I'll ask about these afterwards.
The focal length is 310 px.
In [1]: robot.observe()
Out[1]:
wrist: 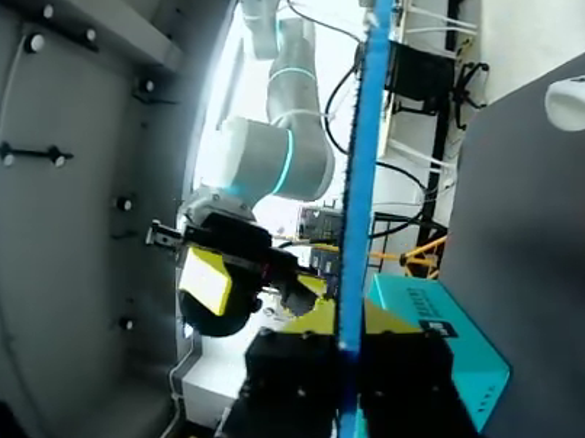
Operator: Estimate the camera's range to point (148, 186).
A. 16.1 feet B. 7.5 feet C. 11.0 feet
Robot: C.
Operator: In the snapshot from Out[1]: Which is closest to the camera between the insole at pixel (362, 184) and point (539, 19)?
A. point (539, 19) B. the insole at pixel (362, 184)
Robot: B.
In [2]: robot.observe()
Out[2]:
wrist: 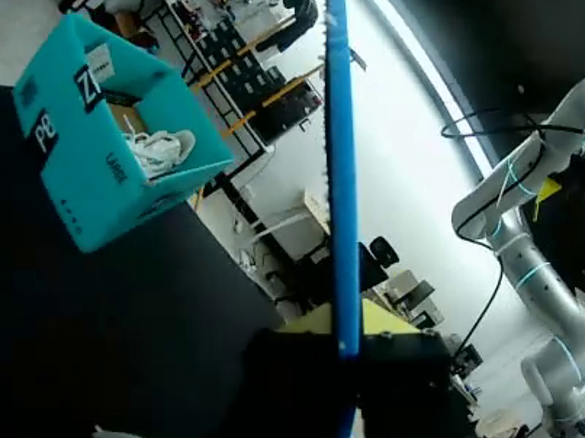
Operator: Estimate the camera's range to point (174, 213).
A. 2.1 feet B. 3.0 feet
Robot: A.
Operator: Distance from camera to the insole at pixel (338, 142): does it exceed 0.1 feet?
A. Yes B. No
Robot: A.
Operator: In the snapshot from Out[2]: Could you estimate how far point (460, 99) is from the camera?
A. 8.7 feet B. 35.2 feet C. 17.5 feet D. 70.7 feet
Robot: A.
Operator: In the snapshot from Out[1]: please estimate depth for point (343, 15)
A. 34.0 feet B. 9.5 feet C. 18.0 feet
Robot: B.
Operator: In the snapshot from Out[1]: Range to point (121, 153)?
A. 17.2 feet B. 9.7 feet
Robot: B.
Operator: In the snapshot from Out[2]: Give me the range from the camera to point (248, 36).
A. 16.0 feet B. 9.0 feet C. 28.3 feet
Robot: B.
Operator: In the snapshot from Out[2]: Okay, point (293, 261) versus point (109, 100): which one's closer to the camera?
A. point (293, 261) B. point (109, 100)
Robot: B.
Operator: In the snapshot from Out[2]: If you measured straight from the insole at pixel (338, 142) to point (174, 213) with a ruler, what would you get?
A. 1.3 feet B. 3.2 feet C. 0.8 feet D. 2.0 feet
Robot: D.
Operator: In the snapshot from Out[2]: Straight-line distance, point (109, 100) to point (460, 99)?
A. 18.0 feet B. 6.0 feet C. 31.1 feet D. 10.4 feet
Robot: D.
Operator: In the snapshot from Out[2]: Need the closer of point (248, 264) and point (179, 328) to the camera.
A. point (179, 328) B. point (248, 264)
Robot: A.
